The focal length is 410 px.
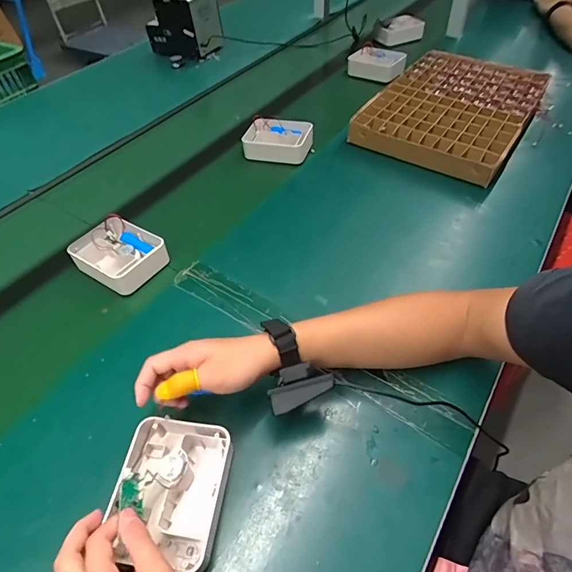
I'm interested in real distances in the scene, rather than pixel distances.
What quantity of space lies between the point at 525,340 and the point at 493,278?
275 millimetres

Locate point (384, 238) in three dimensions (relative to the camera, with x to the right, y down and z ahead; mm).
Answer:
(161, -78, 670)

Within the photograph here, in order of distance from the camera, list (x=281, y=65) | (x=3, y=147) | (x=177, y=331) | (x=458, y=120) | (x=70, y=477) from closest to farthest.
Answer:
1. (x=70, y=477)
2. (x=177, y=331)
3. (x=458, y=120)
4. (x=3, y=147)
5. (x=281, y=65)

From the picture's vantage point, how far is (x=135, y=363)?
0.51 meters

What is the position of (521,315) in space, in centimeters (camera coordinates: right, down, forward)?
(21.5, 2.7, 37.2)

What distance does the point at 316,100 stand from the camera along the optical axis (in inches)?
46.24

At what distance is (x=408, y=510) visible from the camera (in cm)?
40.8

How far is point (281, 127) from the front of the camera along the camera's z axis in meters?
0.82

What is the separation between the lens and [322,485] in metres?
0.42

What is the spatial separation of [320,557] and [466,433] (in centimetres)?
20.4

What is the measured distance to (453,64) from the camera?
3.115ft

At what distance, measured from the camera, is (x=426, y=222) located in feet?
2.24

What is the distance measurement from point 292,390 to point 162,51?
1100 mm

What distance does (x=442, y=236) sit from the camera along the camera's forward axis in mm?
656

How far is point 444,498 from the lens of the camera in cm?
41.5

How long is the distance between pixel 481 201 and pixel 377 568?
0.58 meters

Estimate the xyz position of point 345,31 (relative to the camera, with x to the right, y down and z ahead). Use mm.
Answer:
(179, -770, 1241)

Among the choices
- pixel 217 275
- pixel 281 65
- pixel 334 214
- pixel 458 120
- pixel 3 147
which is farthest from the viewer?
pixel 281 65

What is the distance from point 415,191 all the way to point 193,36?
798 mm

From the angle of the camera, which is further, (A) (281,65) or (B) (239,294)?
(A) (281,65)

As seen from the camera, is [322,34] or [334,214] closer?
[334,214]

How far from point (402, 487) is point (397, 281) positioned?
31.9 centimetres

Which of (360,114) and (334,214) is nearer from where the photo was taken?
(334,214)
